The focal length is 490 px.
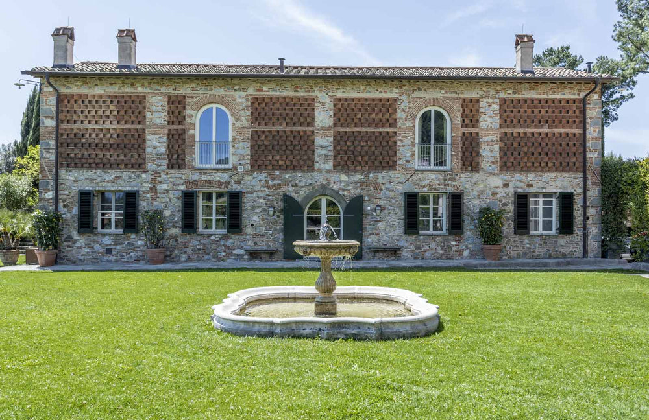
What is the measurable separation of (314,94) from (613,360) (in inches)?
501

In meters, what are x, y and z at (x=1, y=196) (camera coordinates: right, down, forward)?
(-14.53, -0.63, 21.94)

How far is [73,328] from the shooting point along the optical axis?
6223 millimetres

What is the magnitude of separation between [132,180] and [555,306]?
12913 millimetres

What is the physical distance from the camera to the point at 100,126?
15.8 metres

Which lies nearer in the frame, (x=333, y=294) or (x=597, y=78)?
(x=333, y=294)

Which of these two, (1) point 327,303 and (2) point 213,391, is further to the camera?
(1) point 327,303

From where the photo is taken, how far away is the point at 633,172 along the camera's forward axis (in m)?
15.7

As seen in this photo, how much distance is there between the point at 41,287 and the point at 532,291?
986cm

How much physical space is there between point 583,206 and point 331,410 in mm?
15141

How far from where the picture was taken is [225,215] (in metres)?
16.0

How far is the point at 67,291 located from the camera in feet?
31.0

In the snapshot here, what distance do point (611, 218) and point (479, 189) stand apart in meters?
4.59

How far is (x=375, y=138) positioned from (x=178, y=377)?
41.3 feet

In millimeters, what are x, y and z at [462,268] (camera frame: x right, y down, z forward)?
(4021, 1713, 14219)

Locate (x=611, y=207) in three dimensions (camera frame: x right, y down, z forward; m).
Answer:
(9.61, -0.08, 16.31)

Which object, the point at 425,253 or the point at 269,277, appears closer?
the point at 269,277

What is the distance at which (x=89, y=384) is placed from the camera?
4262 millimetres

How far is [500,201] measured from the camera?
16.1 metres

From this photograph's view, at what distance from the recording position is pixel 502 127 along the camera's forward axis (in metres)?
16.2

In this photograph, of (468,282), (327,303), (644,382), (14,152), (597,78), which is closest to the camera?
(644,382)

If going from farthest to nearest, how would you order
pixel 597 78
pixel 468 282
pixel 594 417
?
pixel 597 78 > pixel 468 282 > pixel 594 417

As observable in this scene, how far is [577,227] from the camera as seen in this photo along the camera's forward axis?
1620 cm
